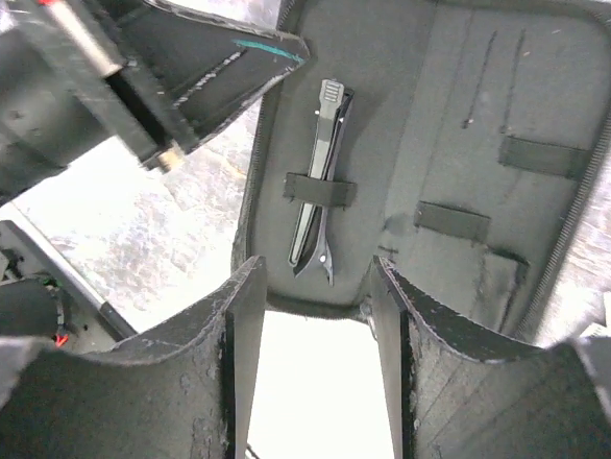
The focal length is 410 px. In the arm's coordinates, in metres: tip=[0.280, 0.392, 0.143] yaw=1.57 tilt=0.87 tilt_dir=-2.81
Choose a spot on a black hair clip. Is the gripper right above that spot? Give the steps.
Black hair clip: pixel (328, 115)
Where the gripper would land: (392, 230)
Gap right in the picture ~ -0.034 m
Gap up in the picture ~ 0.073 m
Picture right, in the arm's axes = (cos(yaw), sin(yaw)) = (cos(1.57), sin(1.57)) = (0.001, 1.000)
Picture up, in the arm's axes = (-sin(yaw), cos(yaw)) = (-1.000, 0.001)
Move = gap right * picture right + gap up * picture up = -0.034 * (0.001, 1.000) + 0.073 * (-1.000, 0.001) = (-0.073, -0.034) m
Target = tip + move = (0.280, 0.392) + (-0.073, -0.034) = (0.207, 0.358) m
Length of the move = sqrt((-0.073)**2 + (-0.034)**2) = 0.081 m
Lined up (within 0.02 m)? 0.081 >= 0.02, so no
